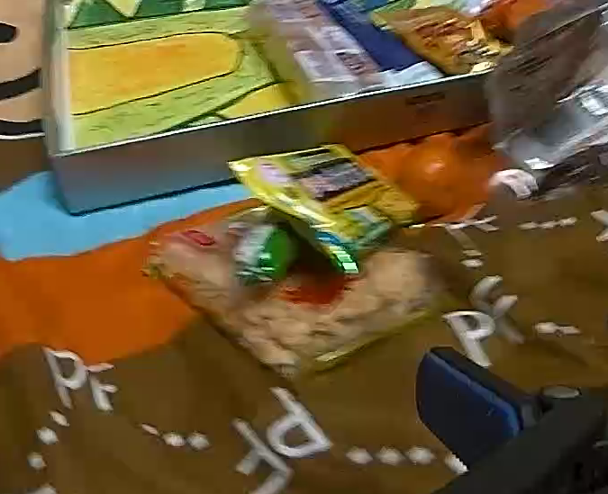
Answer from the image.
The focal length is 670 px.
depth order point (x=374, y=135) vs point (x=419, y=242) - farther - point (x=374, y=135)
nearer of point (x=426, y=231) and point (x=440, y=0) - point (x=426, y=231)
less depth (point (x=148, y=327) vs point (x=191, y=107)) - point (x=148, y=327)
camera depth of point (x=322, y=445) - 20 cm
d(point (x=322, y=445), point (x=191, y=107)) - 23 cm
